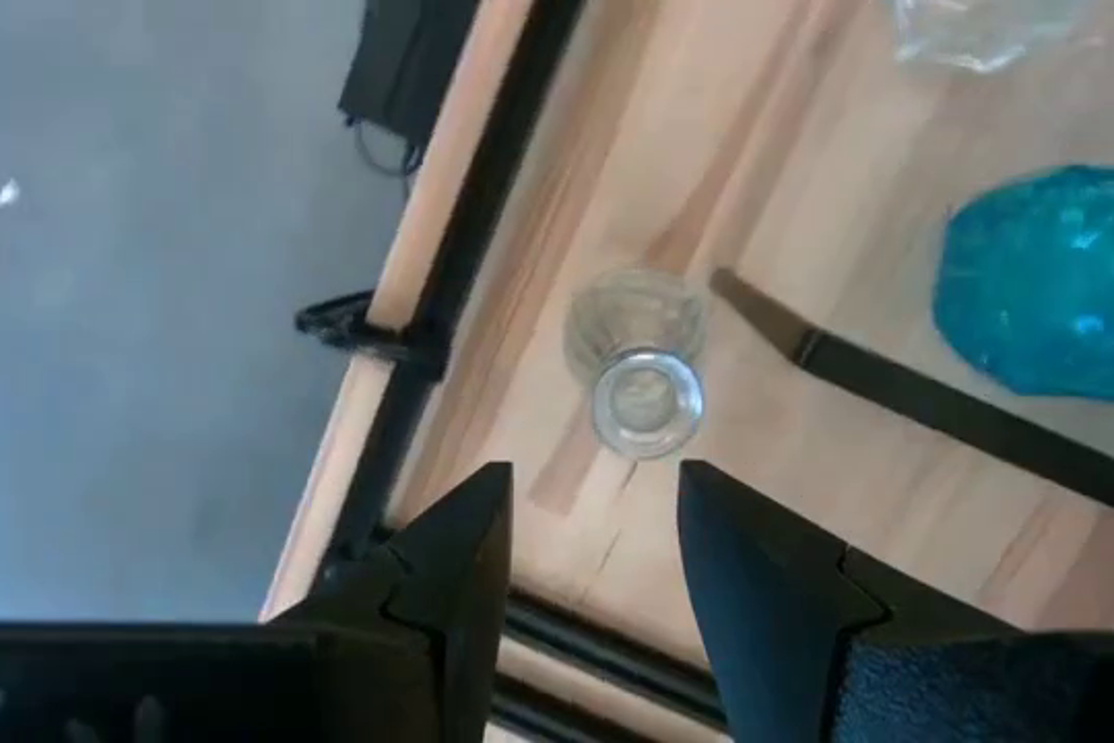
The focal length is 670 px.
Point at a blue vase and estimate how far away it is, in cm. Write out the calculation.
Pixel: (1067, 277)
Opposite edges: (1063, 395), (1077, 169)
Apparent span = sqrt((1077 - 1063)**2 + (395 - 169)**2) = 226 px
Actual span ~ 6.3 cm
Distance from the camera = focal length * actual span / apparent span = 670 * 6.3 / 226 = 18.7 cm
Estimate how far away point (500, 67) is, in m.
0.308
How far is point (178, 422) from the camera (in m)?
1.356
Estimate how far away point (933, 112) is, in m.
0.260
